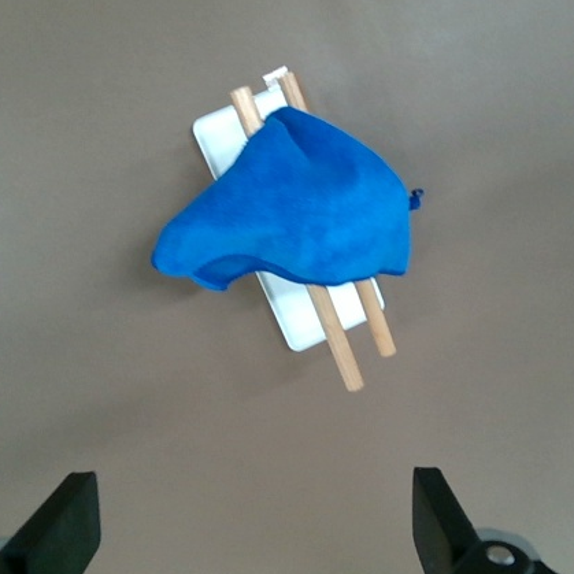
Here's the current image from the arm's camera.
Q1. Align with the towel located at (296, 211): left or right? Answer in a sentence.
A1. Relative to my fingers, the towel located at (296, 211) is on my right.

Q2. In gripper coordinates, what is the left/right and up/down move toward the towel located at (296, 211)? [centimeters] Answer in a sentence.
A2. The in-plane displacement from the gripper axis to the towel located at (296, 211) amounts to 1 centimeter right and 9 centimeters up.

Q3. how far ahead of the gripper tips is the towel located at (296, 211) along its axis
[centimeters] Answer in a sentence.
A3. In the pointing direction, the distance still to close between the jaws and the towel located at (296, 211) is 20 centimeters.

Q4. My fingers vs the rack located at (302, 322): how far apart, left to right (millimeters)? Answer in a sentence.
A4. The horizontal offset in the image from the tool tip to the rack located at (302, 322) is 20 millimeters right.

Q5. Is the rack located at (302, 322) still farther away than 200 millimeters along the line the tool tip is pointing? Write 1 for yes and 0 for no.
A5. 1

